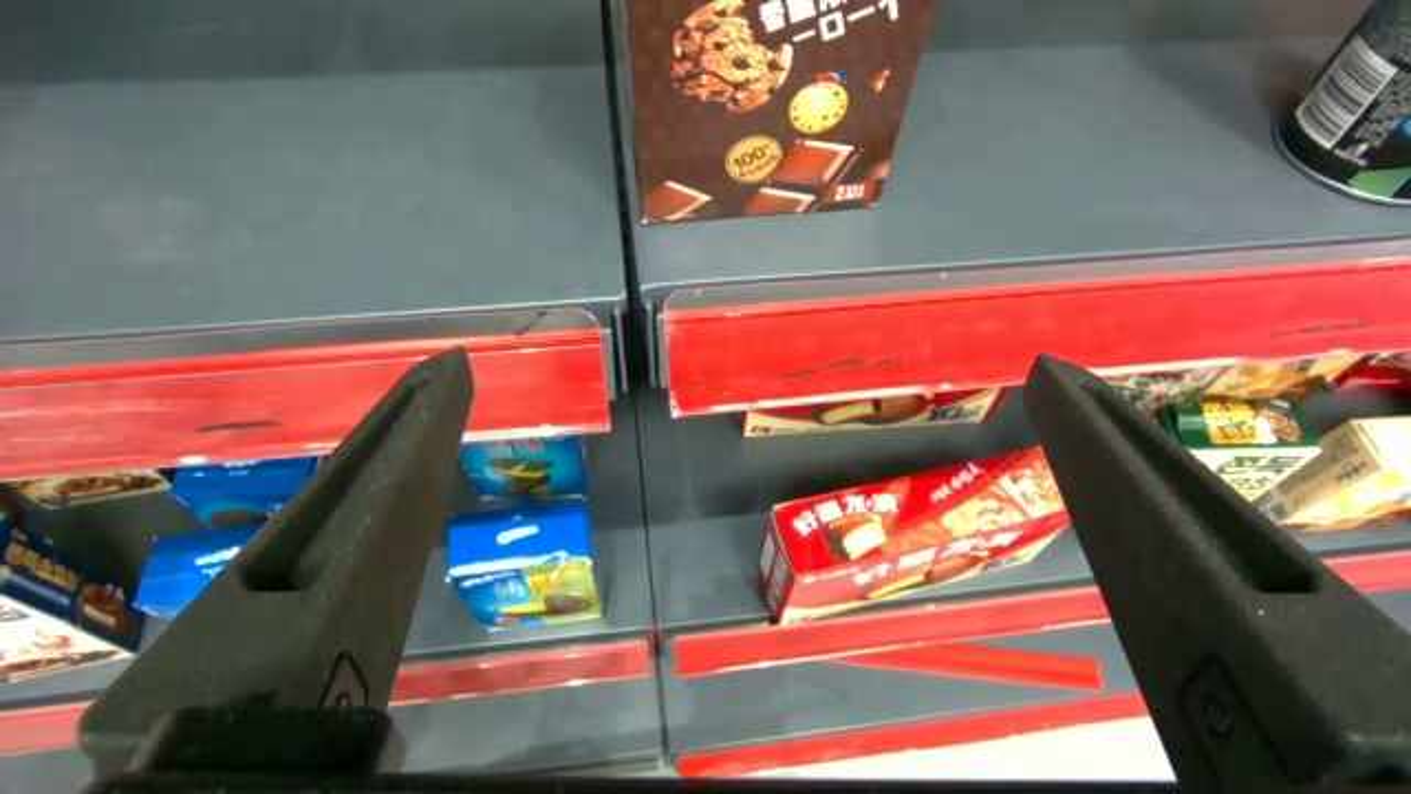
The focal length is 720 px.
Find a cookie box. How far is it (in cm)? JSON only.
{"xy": [772, 100], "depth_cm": 24.4}
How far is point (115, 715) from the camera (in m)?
0.063
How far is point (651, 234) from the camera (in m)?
0.280
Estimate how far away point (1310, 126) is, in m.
0.303
